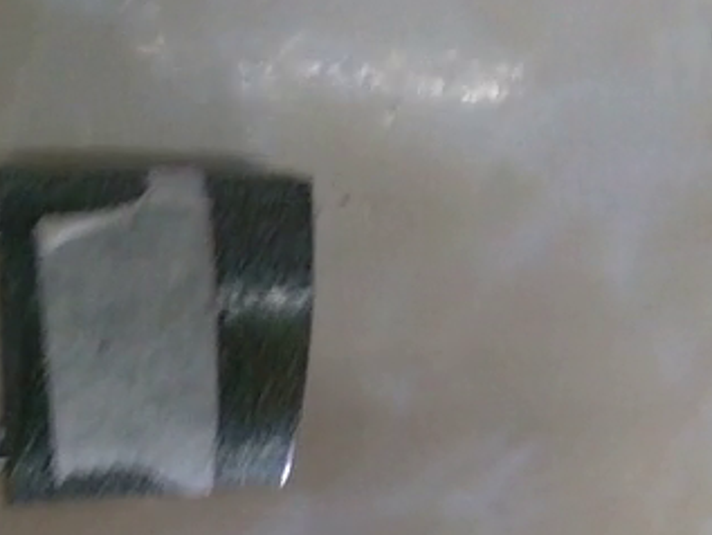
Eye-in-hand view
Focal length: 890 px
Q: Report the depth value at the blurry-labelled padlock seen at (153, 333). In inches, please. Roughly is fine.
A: 3
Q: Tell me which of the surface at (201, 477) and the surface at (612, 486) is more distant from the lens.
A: surface at (612, 486)
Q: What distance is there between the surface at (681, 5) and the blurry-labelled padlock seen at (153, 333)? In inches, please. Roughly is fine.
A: 3
